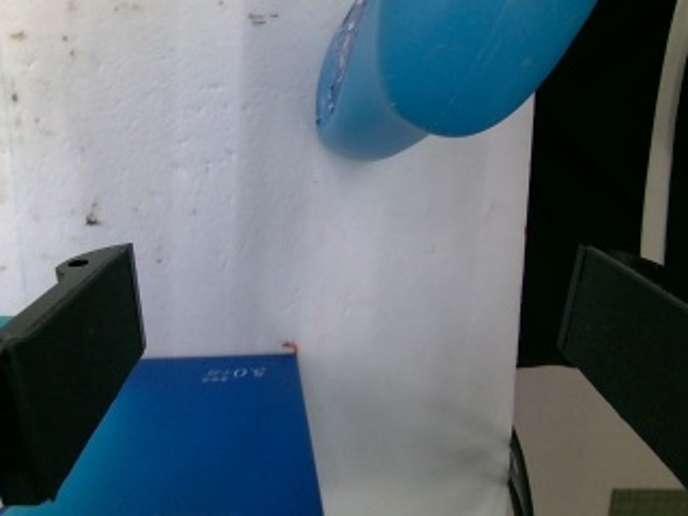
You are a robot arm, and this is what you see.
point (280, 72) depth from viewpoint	25.7cm
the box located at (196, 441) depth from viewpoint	18.0cm
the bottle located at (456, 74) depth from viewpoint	11.5cm
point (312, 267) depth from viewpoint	27.6cm
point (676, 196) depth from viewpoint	35.2cm
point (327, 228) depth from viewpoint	27.5cm
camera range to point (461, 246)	29.0cm
